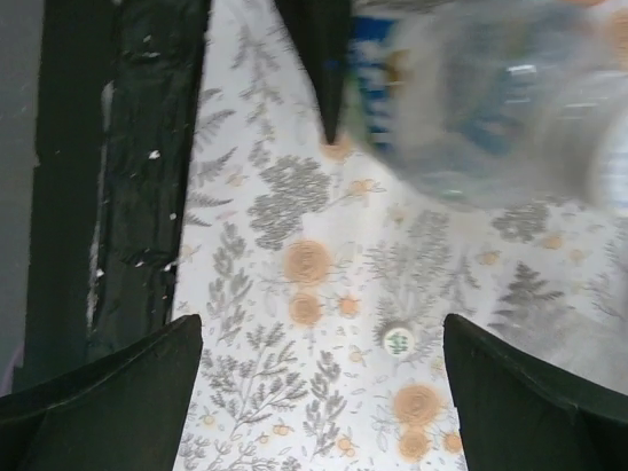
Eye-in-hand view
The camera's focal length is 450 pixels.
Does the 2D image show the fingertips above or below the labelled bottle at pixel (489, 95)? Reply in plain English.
The fingertips appear below the labelled bottle at pixel (489, 95) in the 2D image.
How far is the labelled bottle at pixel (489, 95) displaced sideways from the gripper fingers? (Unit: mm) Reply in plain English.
Estimate: 46 mm right.
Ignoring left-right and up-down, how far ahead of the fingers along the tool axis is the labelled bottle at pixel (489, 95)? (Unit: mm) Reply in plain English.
33 mm or so.
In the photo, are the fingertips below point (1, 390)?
No.
